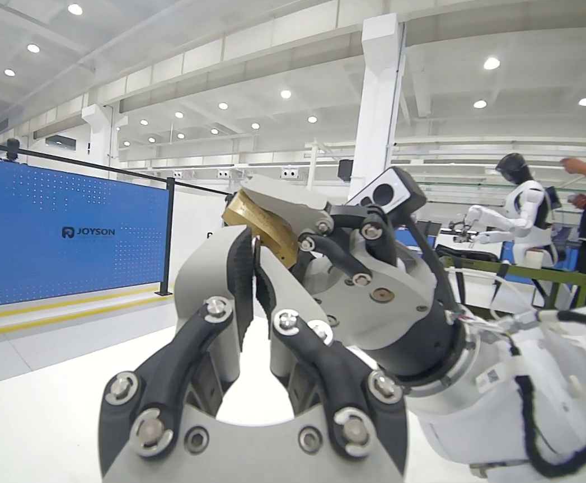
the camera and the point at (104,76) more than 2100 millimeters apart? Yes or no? Yes
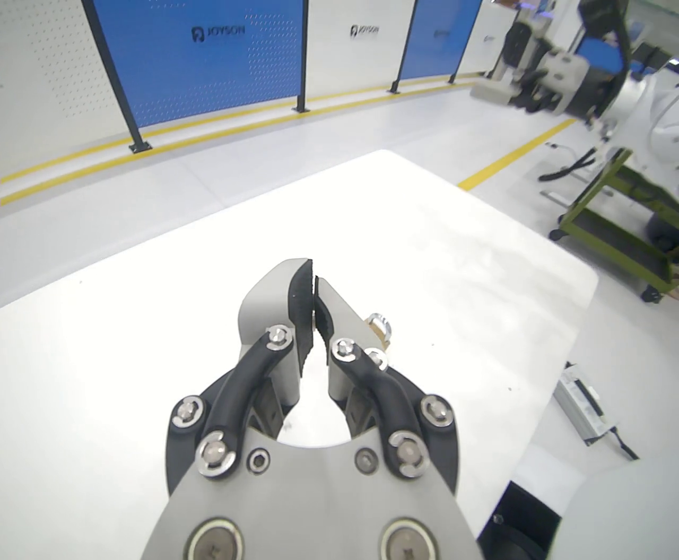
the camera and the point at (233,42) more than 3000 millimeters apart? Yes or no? No
